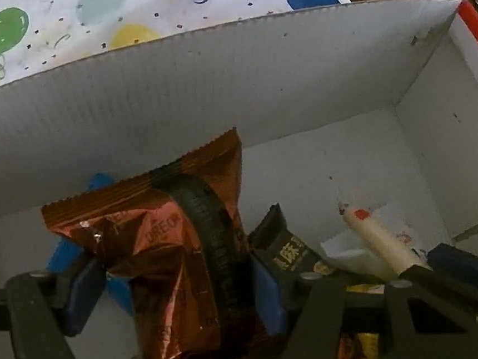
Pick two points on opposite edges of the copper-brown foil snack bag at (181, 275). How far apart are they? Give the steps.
True size ≈ 6.7 cm
Edges: (140, 174), (212, 352)
Size in the image = sqrt((212 - 140)^2 + (352 - 174)^2) = 192 px
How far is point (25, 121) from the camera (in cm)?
16.1
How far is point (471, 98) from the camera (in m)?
0.172
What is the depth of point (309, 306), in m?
0.084
